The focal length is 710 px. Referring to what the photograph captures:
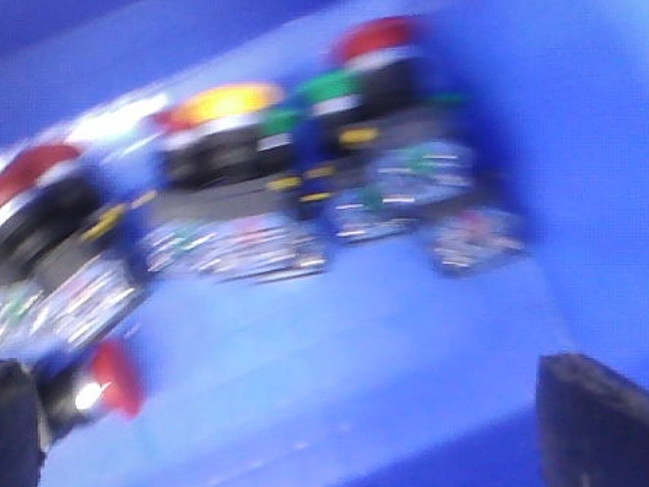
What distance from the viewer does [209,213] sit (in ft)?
0.969

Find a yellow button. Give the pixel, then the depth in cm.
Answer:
(222, 102), 29.5 cm

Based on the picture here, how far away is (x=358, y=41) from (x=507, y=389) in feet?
0.536

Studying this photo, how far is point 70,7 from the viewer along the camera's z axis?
11.82 inches

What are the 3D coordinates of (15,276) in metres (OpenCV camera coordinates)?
(-0.129, 0.014, 0.293)

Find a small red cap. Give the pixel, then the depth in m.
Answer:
(112, 376), 0.293 m

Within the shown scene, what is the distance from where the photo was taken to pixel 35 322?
292 mm

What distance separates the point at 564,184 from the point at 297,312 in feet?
0.411

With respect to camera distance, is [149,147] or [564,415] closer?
[564,415]

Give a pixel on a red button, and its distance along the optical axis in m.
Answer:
(36,174), 0.303 m

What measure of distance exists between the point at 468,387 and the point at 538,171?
0.100 metres

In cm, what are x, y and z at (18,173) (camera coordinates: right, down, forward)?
(-13.2, -3.0, 30.3)

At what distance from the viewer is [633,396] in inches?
3.79

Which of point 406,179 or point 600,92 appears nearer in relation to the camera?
point 600,92

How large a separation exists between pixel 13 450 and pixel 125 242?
21.3 centimetres

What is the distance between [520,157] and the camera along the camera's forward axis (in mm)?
289

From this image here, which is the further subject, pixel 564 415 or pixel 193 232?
pixel 193 232

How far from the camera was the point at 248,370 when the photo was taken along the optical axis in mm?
320

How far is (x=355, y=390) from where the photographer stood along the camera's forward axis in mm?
320

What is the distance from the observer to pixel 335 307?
32.4 cm
